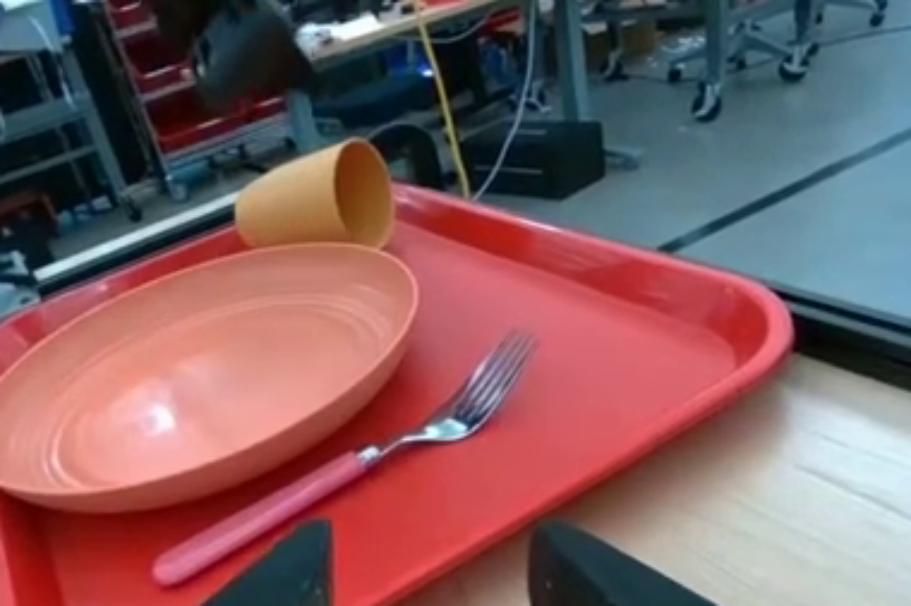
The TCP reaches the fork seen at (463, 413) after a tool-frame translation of 39 mm to the right, 66 mm down and 234 mm forward.
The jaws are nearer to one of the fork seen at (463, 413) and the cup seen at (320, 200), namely the fork.
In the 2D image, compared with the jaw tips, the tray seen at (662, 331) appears higher.
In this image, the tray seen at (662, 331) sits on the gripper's right.
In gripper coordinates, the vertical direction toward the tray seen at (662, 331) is down.
